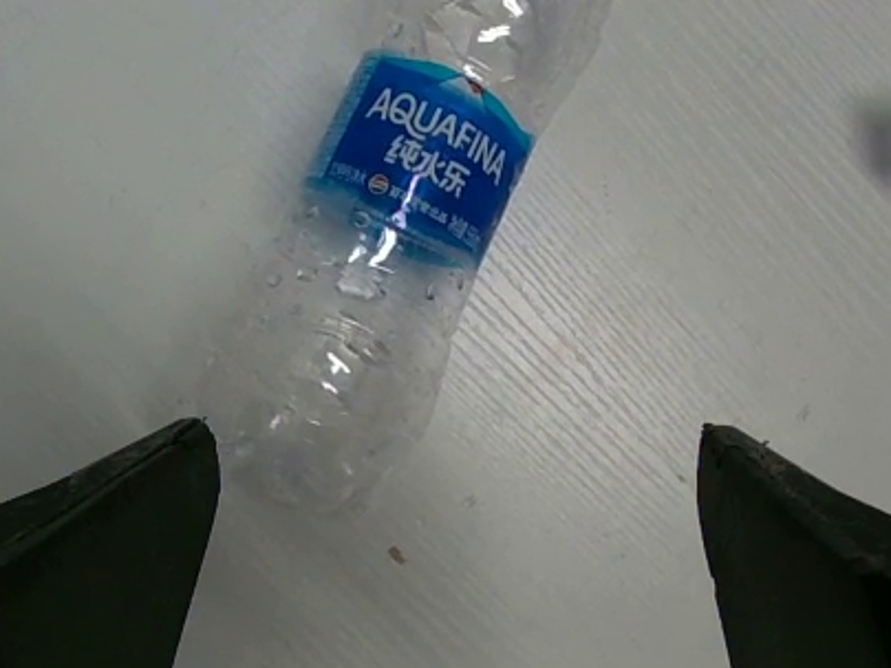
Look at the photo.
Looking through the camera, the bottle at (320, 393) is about 9.0 inches away.
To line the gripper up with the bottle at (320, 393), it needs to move 1.5 inches left.
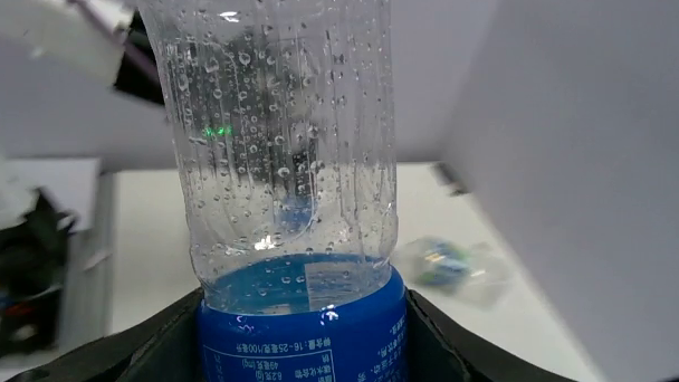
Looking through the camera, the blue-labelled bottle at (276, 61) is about 3.8 inches away.
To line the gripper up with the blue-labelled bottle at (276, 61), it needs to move 0.2 inches left.
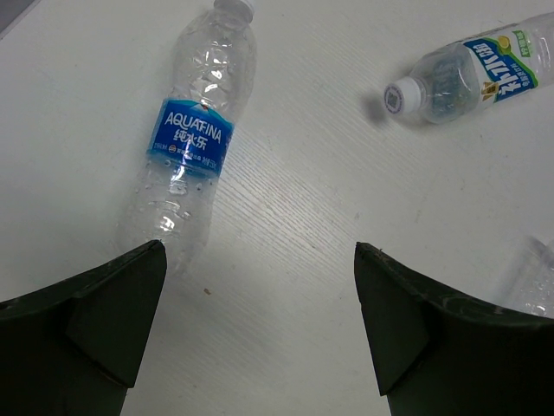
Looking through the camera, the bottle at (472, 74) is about 10.9 inches away.
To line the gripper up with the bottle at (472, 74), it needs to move 6.7 inches right.
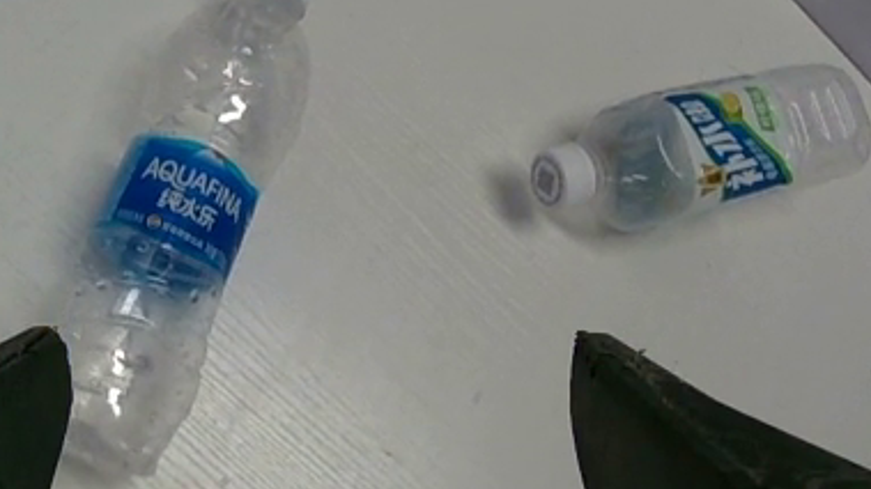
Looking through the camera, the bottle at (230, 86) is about 14.0 inches away.
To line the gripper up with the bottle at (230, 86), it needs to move 1.7 inches left.
